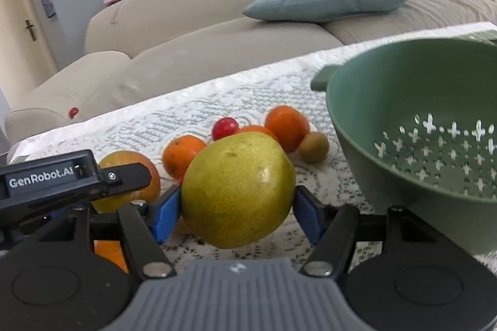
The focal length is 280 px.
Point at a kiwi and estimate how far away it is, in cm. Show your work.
Location: (314, 149)
Edge pixels: (308, 163), (318, 132)
Size in pixels = √((318 − 308)² + (163 − 132)²) = 33 px
True size ≈ 2.8 cm
Depth = focal length × true size ÷ size in pixels = 280 × 2.8 ÷ 33 = 23.8 cm
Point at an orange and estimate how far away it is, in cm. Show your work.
Location: (285, 122)
Edge pixels: (274, 108), (301, 141)
Size in pixels = √((301 − 274)² + (141 − 108)²) = 43 px
True size ≈ 4.0 cm
Depth = focal length × true size ÷ size in pixels = 280 × 4.0 ÷ 43 = 26.0 cm
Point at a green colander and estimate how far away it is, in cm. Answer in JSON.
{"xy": [434, 120], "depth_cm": 21.6}
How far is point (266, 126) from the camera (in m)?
0.257
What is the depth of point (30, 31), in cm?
215.2
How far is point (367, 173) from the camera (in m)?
0.117
